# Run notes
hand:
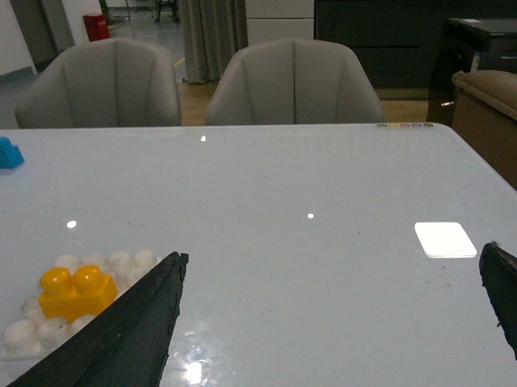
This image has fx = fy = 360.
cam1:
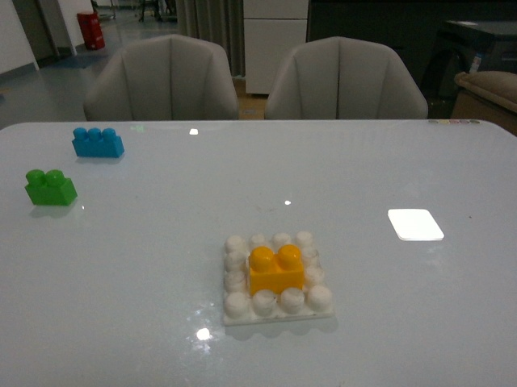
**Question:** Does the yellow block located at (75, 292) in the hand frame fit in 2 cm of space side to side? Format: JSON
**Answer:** {"answer": false}

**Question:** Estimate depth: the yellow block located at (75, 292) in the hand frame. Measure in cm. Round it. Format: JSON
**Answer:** {"answer_cm": 37}

